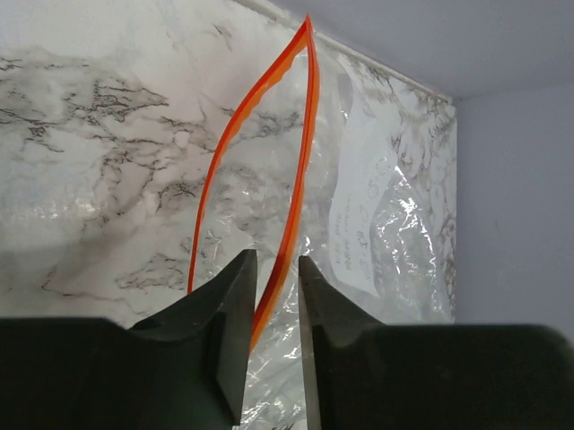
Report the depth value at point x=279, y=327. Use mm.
281 millimetres
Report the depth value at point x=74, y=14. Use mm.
156 millimetres
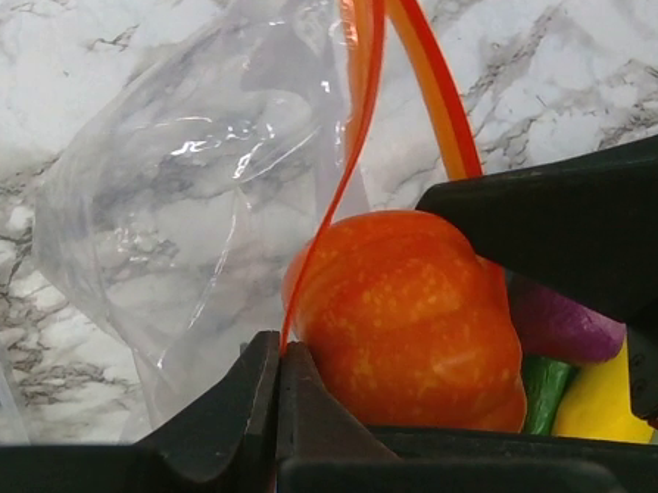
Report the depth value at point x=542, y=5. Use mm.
435 millimetres
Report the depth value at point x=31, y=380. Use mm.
334 millimetres
